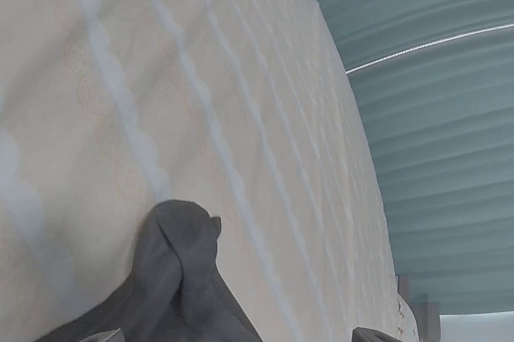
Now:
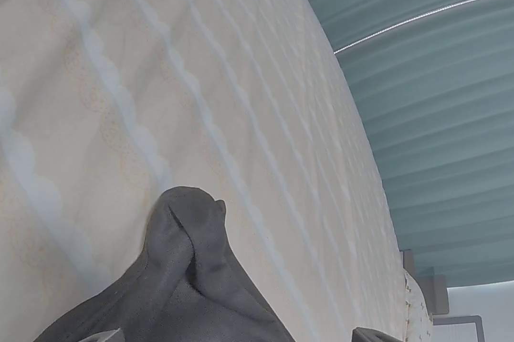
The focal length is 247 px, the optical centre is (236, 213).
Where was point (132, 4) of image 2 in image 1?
[146, 0]
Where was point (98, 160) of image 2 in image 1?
[90, 167]
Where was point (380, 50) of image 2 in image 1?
[391, 73]
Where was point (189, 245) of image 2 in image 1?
[178, 267]
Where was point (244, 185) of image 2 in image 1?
[248, 204]
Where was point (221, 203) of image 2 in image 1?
[217, 220]
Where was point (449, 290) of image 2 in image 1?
[442, 317]
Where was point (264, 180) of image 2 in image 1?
[269, 200]
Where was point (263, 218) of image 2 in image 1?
[264, 241]
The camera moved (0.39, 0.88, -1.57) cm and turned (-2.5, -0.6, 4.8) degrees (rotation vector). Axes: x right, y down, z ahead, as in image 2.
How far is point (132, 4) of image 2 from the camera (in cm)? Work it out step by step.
In image 1: (146, 0)
Lens distortion: too large to triangulate
Estimated depth ~ 16.6 cm
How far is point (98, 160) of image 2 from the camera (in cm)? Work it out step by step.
In image 1: (90, 167)
Lens distortion: too large to triangulate
Estimated depth ~ 13.6 cm
